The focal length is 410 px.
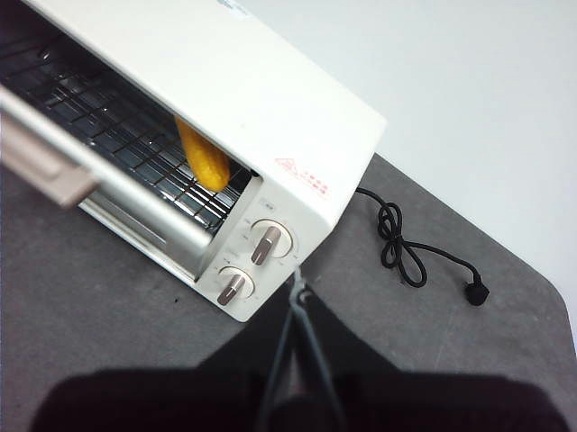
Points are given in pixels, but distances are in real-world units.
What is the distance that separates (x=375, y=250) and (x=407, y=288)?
0.073 metres

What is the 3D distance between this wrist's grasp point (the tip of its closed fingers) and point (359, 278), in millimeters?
461

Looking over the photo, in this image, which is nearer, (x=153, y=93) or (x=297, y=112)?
(x=153, y=93)

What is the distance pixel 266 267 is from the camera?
34.9cm

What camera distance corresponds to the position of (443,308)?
631 mm

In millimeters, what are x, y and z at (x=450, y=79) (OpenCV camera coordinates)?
(266, -233, 702)

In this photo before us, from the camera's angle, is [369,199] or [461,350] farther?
[369,199]

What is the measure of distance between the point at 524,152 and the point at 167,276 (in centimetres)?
64.9

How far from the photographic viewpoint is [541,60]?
644 mm

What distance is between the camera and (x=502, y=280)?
764mm

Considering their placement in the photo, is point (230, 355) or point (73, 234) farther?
point (73, 234)

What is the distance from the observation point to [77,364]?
344mm

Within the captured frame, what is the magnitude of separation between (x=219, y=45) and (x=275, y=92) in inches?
2.57

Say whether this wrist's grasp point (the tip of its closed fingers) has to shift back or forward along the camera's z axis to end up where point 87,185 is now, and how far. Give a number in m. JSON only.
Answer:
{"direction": "forward", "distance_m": 0.166}

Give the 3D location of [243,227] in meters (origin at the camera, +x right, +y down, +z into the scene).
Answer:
(-0.042, 0.010, 0.332)

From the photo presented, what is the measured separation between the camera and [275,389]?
0.293ft

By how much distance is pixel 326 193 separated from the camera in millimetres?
314

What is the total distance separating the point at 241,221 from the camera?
33.0 centimetres

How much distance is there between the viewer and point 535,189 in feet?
2.510

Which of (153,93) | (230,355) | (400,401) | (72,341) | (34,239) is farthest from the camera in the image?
(34,239)

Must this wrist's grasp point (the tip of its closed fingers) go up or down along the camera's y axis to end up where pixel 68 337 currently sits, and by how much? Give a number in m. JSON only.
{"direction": "down", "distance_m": 0.081}

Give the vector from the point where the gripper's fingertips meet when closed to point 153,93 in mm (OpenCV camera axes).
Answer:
(-101, -113, 158)

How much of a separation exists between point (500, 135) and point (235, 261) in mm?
588

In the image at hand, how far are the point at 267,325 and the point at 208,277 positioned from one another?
11.92 inches

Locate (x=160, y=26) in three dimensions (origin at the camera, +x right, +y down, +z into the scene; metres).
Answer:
(-0.113, -0.156, 0.339)

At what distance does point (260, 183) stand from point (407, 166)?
0.588 m

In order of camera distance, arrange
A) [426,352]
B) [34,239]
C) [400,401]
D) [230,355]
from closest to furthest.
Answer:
[400,401]
[230,355]
[34,239]
[426,352]
